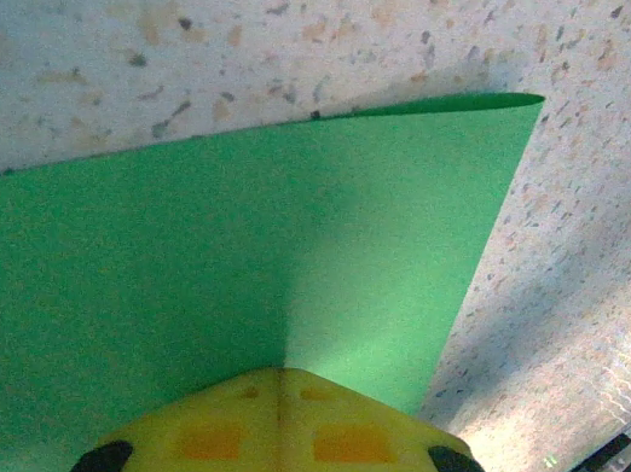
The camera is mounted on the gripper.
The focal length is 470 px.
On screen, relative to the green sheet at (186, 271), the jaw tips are lower.
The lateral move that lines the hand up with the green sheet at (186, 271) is 1.3 cm to the left.
